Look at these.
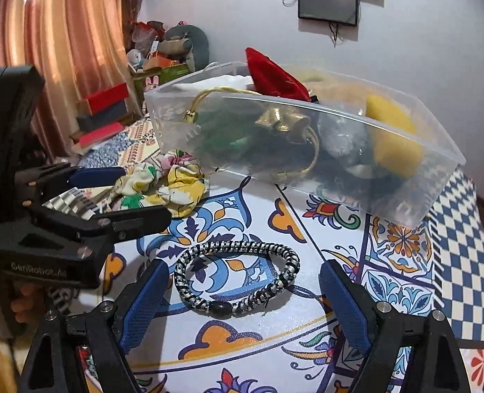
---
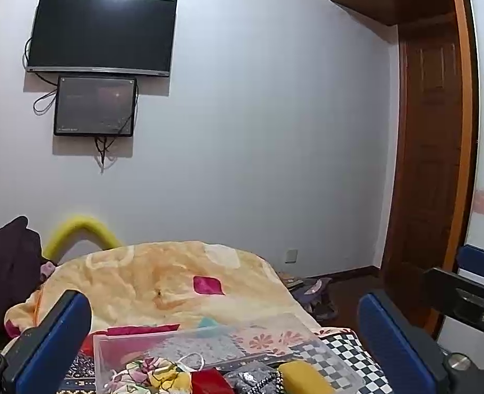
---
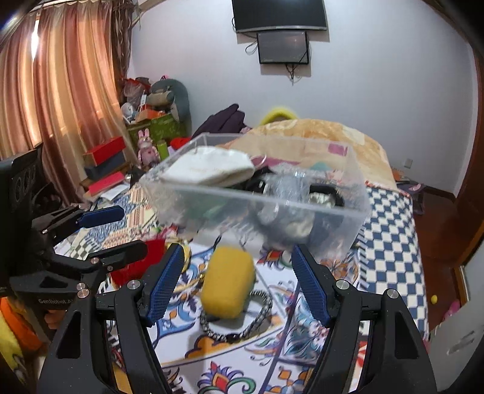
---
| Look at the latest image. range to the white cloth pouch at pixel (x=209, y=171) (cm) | 22.7 |
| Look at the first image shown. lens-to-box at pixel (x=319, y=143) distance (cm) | 13.2 |
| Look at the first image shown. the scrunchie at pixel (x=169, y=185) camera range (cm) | 16.9 |
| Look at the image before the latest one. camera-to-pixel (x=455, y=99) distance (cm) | 176.9 |
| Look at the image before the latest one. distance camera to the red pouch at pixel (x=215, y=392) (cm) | 25.9 |
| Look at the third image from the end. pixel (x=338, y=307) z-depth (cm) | 8.0 |
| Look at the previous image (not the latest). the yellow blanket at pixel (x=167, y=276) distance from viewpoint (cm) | 87.8 |
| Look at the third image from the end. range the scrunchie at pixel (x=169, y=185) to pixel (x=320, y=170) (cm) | 11.8 |
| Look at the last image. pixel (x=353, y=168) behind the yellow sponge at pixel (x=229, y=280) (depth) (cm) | 6.3 |
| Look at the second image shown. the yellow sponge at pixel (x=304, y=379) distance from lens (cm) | 29.0 |
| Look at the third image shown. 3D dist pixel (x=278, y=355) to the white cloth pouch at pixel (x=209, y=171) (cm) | 21.1 |
